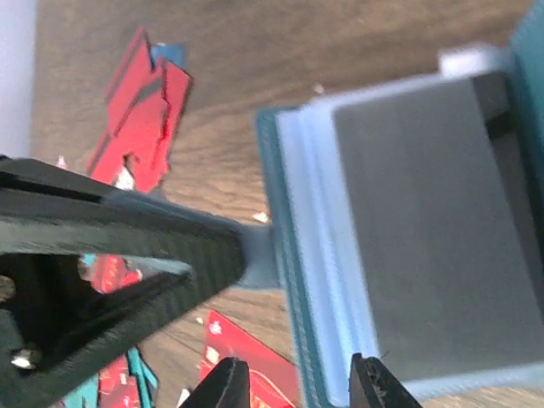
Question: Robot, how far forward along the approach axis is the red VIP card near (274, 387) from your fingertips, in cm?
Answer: About 10 cm

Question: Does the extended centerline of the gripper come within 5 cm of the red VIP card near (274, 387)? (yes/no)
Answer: No

